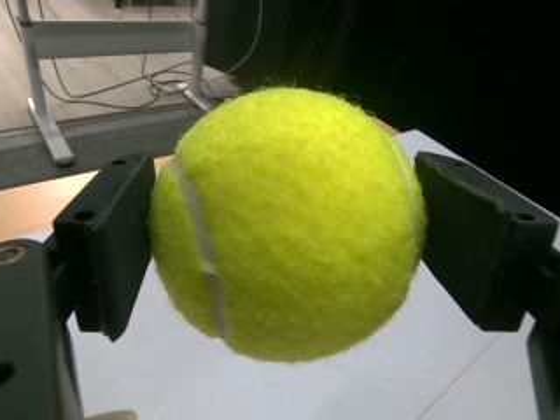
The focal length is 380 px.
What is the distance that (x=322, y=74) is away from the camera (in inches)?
66.93

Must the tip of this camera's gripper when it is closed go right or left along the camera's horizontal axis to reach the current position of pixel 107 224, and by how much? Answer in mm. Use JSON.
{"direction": "left", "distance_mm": 32}

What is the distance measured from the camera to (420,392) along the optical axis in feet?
0.99

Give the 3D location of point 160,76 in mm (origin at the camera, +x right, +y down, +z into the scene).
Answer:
(-744, -830, 2310)

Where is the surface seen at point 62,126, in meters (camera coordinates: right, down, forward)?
(-0.990, -0.378, 1.664)

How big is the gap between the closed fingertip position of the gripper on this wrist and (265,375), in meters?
0.21

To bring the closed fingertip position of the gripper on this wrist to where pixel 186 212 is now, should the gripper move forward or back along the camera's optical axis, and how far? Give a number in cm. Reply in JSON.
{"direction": "back", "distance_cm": 3.7}

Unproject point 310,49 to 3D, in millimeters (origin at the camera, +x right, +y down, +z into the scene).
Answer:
(137, -729, 1736)

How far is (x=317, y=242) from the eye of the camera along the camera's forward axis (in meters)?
0.06

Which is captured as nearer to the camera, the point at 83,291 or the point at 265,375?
the point at 83,291

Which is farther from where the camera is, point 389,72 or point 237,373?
point 389,72

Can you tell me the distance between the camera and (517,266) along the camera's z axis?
0.08m

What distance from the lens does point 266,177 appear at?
6.4 centimetres

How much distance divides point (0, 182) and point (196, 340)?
1397 millimetres

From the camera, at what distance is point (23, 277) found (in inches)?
2.46

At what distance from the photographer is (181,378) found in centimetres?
26.1

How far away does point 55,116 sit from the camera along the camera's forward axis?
1.72 metres

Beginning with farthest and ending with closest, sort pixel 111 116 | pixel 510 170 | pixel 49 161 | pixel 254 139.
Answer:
pixel 111 116
pixel 49 161
pixel 510 170
pixel 254 139

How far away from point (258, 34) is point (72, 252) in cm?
209.6

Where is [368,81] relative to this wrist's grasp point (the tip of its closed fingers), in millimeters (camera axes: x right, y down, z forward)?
(360, -521, 1465)

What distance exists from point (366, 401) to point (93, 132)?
175.6cm

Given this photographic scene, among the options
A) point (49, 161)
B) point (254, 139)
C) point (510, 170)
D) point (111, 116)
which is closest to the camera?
point (254, 139)

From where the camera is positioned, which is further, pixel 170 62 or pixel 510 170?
pixel 170 62

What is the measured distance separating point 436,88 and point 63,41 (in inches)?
56.55

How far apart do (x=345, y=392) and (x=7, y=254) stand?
27.1cm

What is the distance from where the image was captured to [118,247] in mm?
76

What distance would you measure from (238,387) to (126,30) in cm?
177.0
